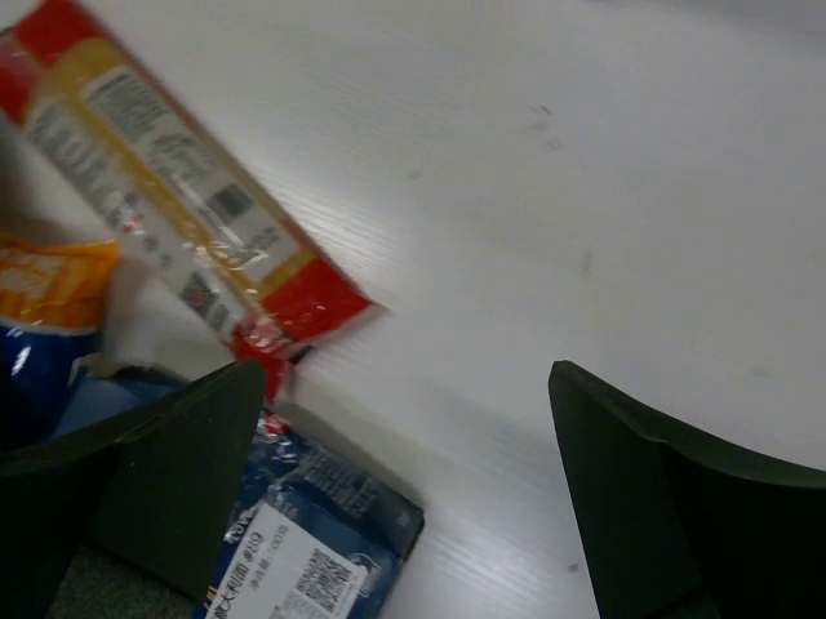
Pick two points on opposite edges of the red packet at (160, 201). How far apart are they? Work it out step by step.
True size ~ 8.6 cm
Edges: (120, 242), (220, 142)
Apparent size = sqrt((220 - 120)**2 + (242 - 142)**2) = 141 px
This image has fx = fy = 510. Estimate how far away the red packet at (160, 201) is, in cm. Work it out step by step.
Depth = focal length * true size / apparent size = 510 * 8.6 / 141 = 31.1 cm
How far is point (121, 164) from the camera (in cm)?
30.4
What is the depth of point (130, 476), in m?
0.08
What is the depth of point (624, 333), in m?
0.30
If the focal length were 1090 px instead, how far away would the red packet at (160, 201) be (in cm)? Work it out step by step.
Depth = focal length * true size / apparent size = 1090 * 8.6 / 141 = 66.5 cm
